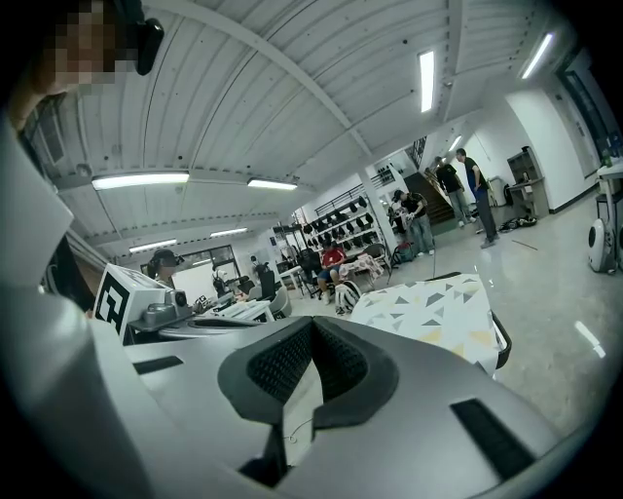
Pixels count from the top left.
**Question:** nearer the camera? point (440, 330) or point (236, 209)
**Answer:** point (440, 330)

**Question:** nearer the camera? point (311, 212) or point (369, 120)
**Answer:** point (369, 120)

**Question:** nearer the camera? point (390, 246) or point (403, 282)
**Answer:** point (403, 282)

